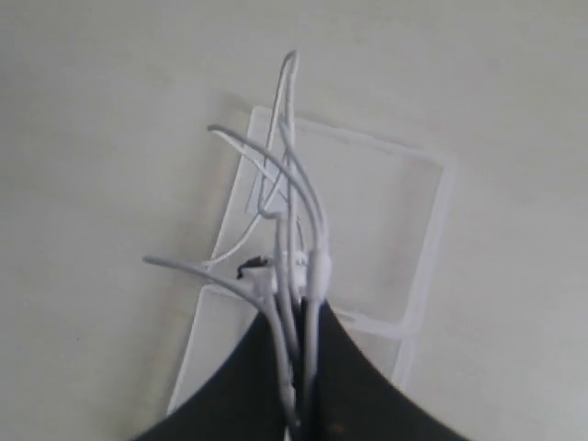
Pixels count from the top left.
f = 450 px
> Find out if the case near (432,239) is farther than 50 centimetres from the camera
No.
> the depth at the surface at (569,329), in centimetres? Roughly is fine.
25
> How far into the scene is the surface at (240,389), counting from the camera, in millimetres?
75
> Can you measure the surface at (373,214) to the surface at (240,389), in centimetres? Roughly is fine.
18
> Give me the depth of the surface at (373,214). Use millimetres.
249
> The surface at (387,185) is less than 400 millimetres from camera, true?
Yes.
